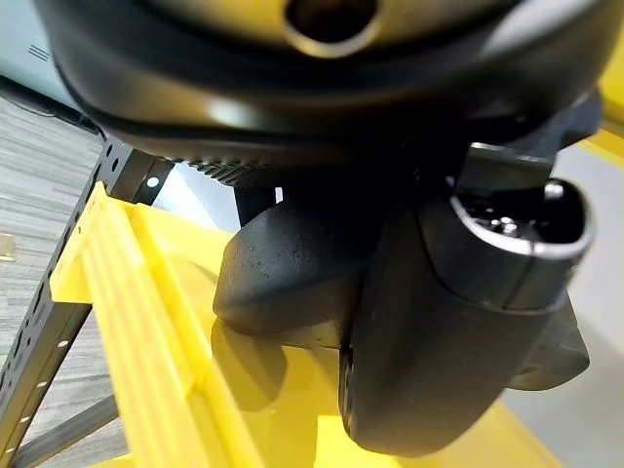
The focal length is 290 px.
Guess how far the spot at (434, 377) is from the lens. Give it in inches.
2.5 in.
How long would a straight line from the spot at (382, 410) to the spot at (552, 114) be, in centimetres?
7.1 cm.
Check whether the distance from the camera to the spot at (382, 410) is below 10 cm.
Yes.
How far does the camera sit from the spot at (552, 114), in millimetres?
49 mm.
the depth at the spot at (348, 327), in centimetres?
8.9 cm.
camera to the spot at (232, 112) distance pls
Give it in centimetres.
5.0 cm.
